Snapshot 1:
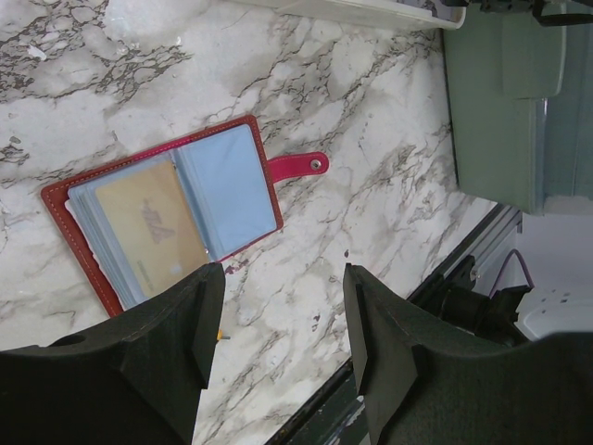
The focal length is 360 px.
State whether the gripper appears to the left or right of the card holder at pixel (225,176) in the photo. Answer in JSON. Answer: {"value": "right"}
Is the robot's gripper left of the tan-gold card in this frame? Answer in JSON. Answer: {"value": false}
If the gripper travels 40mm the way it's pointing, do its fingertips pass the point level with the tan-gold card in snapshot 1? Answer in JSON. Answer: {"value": false}
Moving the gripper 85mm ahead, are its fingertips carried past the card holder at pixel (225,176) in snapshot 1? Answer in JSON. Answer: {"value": false}
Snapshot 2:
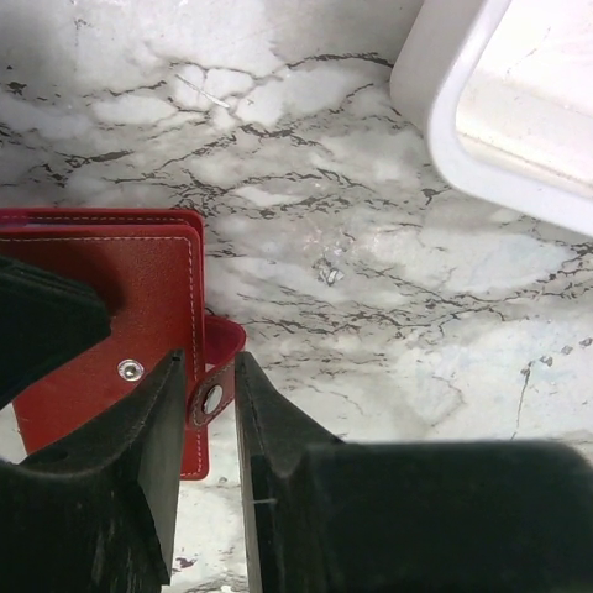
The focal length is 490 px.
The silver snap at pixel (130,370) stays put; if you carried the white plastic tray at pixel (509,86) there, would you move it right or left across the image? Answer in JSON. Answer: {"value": "left"}
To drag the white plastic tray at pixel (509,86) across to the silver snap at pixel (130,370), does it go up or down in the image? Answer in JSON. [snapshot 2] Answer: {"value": "down"}
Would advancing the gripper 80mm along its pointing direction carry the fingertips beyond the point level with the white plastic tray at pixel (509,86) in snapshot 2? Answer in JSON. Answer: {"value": true}
